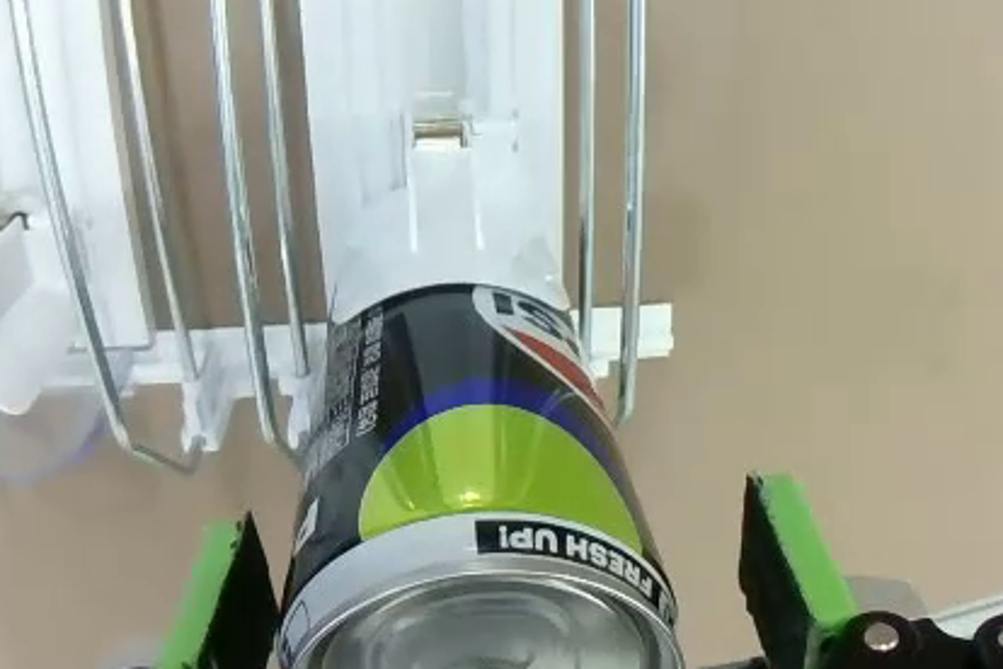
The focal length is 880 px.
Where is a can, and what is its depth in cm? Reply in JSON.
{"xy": [480, 655], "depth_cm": 9.8}
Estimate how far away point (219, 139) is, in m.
0.222
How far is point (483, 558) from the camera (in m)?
0.093
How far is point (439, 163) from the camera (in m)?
0.194
